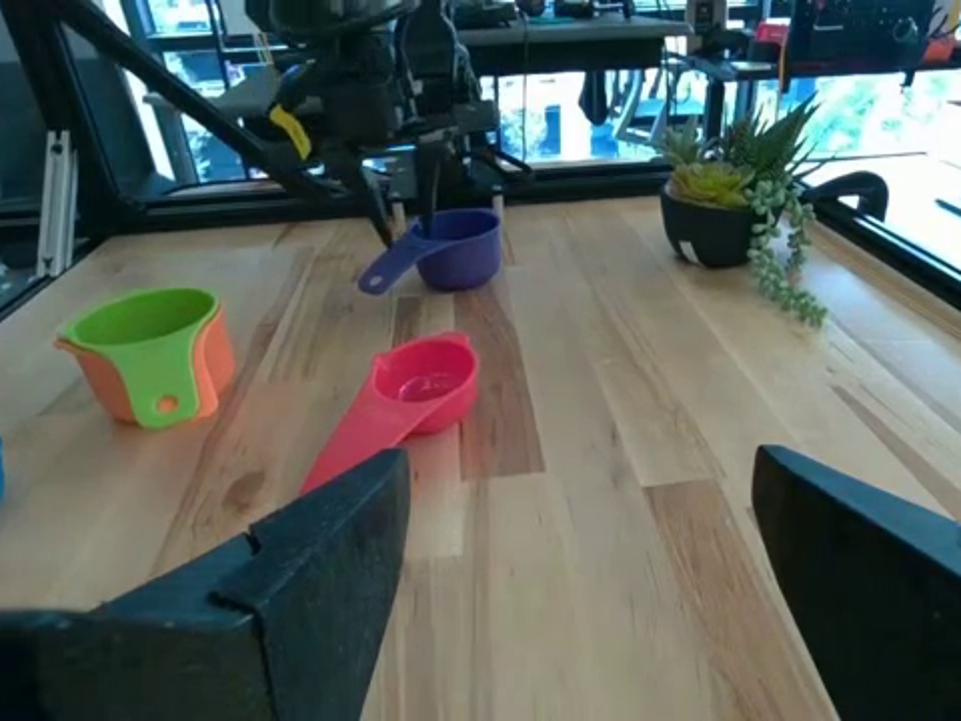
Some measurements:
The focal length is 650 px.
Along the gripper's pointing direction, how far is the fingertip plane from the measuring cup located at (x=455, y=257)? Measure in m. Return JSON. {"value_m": 0.406}
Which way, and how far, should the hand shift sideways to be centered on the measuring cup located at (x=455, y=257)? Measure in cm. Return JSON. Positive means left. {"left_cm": 6.7}
